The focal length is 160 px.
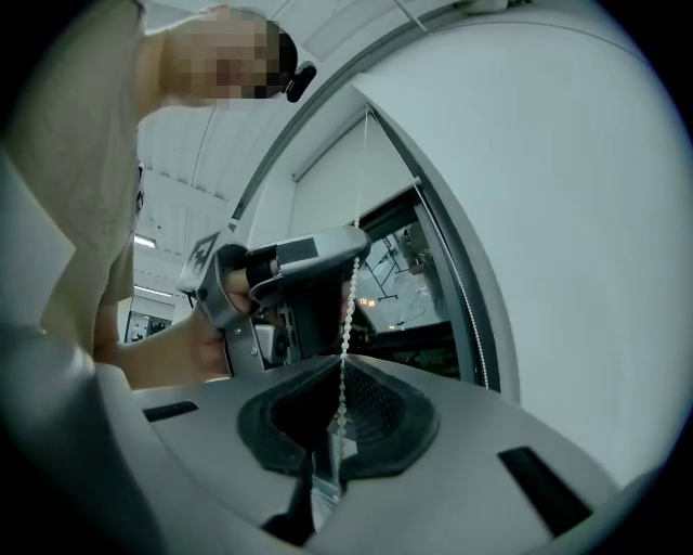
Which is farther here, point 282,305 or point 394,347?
point 394,347

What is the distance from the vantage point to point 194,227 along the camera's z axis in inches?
72.44

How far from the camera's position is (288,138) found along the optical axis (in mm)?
1065

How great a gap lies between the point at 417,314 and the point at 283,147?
295.6cm

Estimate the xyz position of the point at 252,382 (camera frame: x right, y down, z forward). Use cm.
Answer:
(-4.2, 5.0, 6.3)

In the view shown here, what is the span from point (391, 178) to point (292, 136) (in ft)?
3.441

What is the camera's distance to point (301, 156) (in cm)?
103.3

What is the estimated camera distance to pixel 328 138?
92.1cm

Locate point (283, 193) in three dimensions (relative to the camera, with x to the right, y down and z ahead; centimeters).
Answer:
(-42.2, -57.4, 104.3)

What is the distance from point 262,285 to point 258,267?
18mm

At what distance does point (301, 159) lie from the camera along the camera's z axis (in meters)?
1.056

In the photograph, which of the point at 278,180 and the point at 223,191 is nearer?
the point at 278,180

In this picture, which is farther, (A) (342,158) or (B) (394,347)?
(B) (394,347)

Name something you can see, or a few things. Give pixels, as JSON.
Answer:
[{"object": "chain", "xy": [349, 308]}]

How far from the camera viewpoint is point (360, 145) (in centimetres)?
71.1

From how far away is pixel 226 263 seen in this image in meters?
0.135

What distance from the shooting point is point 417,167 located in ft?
1.461

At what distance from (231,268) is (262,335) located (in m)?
0.070
